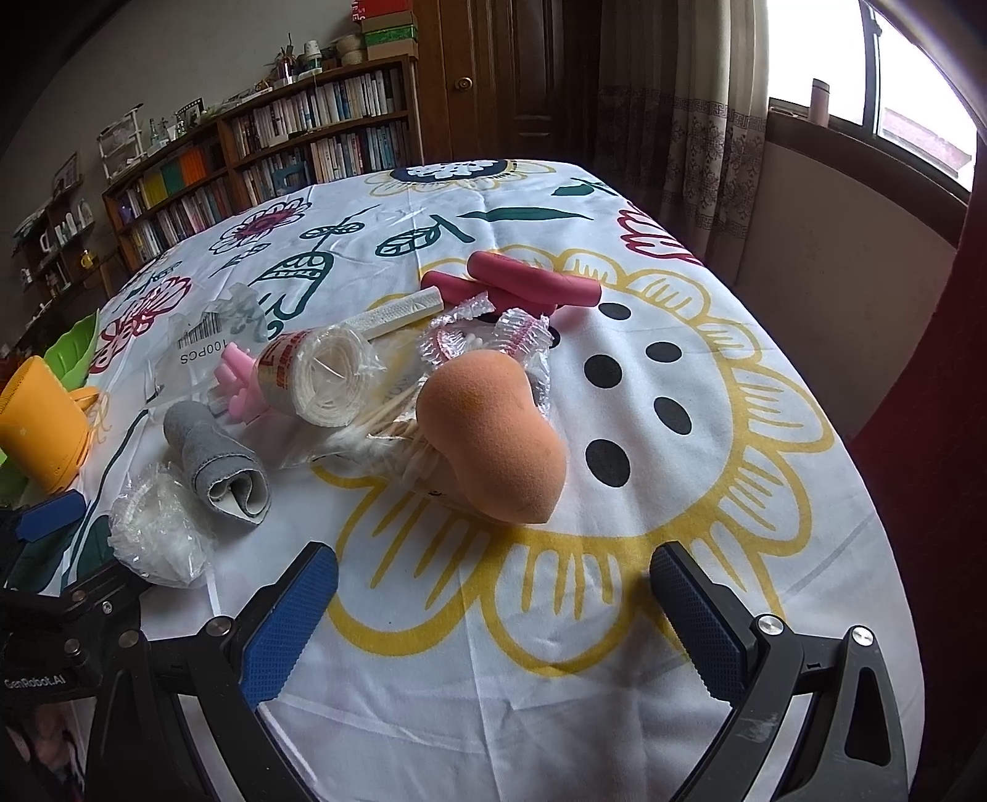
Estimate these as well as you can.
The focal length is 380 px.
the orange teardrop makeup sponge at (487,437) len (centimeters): 5.5
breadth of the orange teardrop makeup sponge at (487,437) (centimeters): 3.0
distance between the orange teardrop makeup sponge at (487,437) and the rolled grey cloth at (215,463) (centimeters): 9.6
